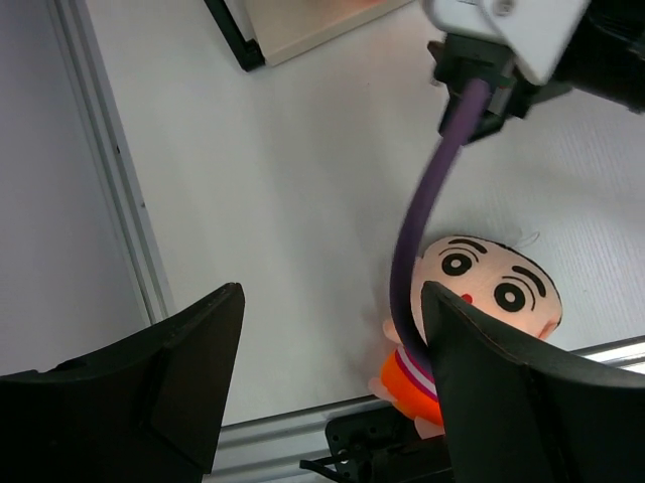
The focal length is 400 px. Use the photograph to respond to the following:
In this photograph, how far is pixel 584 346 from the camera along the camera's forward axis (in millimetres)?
364

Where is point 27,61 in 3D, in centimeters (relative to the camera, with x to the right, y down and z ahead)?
(-31.6, -19.1, 41.1)

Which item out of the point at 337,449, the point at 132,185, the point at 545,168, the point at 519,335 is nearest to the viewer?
the point at 519,335

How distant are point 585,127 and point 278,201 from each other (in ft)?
0.964

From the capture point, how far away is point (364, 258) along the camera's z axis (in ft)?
1.285

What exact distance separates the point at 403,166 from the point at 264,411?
293 millimetres

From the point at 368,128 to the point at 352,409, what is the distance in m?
0.284

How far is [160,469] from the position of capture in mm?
82

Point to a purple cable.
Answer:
(411,227)

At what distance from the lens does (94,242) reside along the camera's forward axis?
1.423 feet

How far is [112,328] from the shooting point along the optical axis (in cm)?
42.8

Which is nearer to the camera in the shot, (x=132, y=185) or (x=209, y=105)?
(x=209, y=105)

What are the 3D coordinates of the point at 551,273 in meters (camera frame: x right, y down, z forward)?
(0.209, 0.029, 0.364)

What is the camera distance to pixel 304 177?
396 mm

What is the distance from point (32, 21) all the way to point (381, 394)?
538mm

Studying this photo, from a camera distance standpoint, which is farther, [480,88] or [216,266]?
[216,266]

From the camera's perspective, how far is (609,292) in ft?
1.172

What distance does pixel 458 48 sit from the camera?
13.1 centimetres
